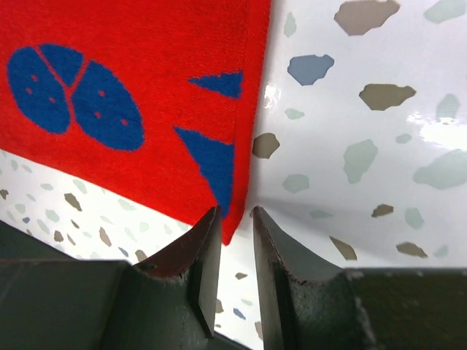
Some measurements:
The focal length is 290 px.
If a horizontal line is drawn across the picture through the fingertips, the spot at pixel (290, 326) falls below it.
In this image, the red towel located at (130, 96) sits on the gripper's left.
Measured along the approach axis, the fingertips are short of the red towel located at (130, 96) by 5.3 cm.
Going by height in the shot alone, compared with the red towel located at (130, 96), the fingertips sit lower.
